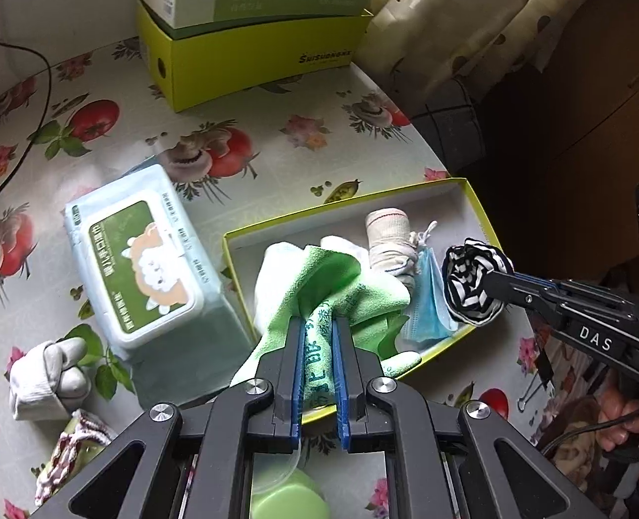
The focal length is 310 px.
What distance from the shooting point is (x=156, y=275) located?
6.58 inches

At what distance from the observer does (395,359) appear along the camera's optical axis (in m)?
0.126

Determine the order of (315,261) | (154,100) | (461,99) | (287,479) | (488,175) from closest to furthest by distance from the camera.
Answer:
(315,261)
(287,479)
(154,100)
(461,99)
(488,175)

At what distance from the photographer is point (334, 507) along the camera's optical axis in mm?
205

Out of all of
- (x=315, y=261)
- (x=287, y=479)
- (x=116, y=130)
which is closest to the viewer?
(x=315, y=261)

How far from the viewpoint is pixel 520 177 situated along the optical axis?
2.659ft

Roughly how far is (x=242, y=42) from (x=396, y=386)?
0.325 m

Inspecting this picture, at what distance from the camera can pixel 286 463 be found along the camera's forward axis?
0.535ft

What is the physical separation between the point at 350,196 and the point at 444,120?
0.499m

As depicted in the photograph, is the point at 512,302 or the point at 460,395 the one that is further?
the point at 460,395

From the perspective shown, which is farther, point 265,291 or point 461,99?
point 461,99

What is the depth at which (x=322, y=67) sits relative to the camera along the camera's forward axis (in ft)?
1.204

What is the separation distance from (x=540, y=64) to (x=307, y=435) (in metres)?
1.013

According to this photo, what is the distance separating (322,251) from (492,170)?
3.253ft

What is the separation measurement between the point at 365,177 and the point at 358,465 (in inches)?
11.49

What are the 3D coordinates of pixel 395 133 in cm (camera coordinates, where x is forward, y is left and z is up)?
(36.8, -10.1, 16.5)

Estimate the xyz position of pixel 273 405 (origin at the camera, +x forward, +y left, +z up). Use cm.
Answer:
(7.7, 1.3, -4.1)

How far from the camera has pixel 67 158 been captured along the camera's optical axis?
228 millimetres

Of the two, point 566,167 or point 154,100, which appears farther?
point 566,167

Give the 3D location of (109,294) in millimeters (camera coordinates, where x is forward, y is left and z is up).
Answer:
(154, 128, -23)

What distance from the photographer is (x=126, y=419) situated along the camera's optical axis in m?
0.182

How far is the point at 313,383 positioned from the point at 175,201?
0.520ft

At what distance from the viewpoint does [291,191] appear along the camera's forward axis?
0.958 feet
